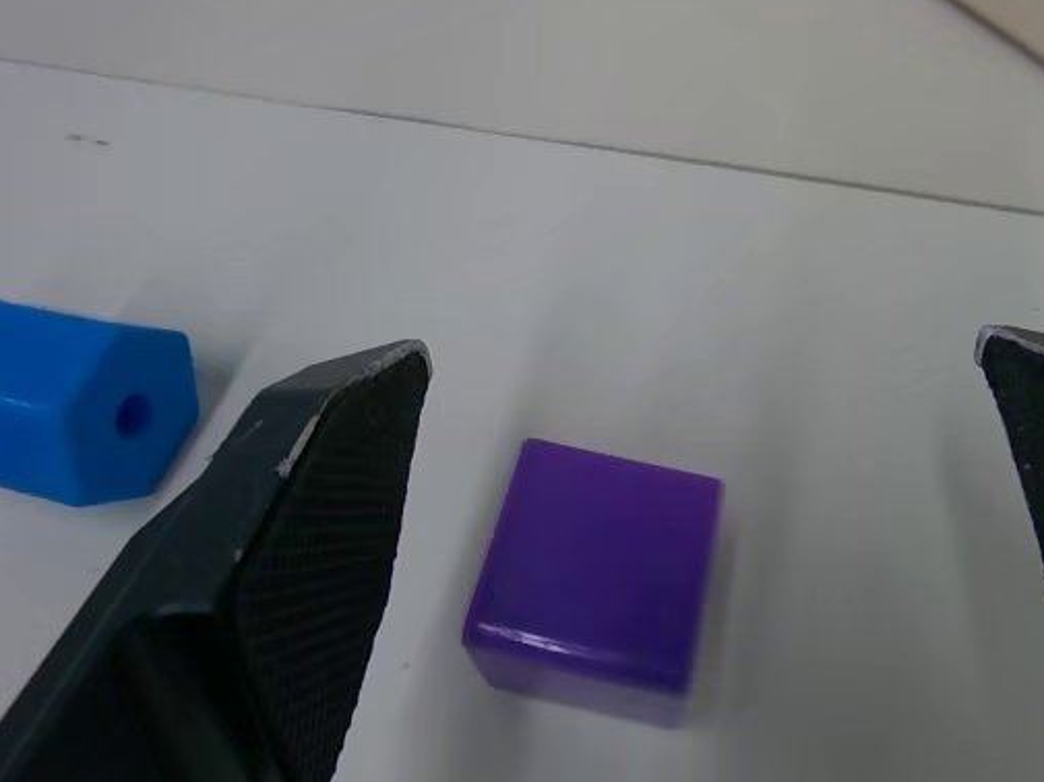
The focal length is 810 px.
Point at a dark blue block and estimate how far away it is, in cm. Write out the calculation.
Position in the image: (81, 408)
Edges: (57, 499), (88, 320)
Size in pixels = √((88 − 57)² + (499 − 320)²) = 182 px
Physical size ≈ 2.6 cm
Depth = focal length × physical size / size in pixels = 810 × 2.6 / 182 = 11.6 cm
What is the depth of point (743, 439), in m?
0.135
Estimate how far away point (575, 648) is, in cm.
9.5
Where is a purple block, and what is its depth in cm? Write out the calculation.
Position in the image: (588, 607)
Edges: (487, 557), (701, 604)
Size in pixels = √((701 − 487)² + (604 − 557)²) = 219 px
Physical size ≈ 2.7 cm
Depth = focal length × physical size / size in pixels = 810 × 2.7 / 219 = 10.0 cm
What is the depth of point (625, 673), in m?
0.094
